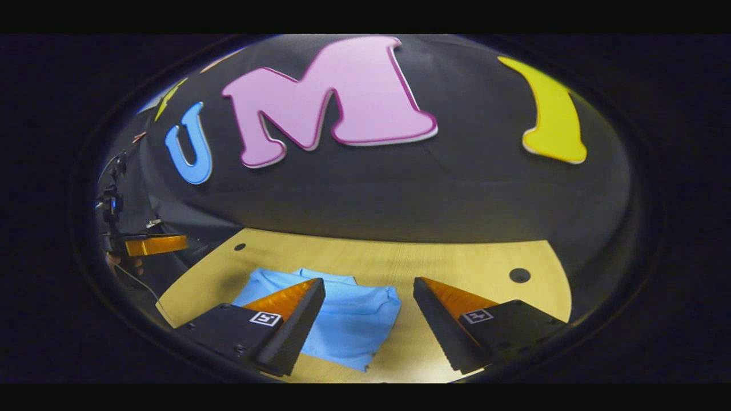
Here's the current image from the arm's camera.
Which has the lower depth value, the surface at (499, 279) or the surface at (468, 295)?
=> The surface at (468, 295)
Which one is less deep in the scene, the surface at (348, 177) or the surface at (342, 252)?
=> The surface at (348, 177)
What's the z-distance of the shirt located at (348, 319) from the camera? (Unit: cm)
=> Around 28.5 centimeters
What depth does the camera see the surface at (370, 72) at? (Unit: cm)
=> Around 19.3 centimeters
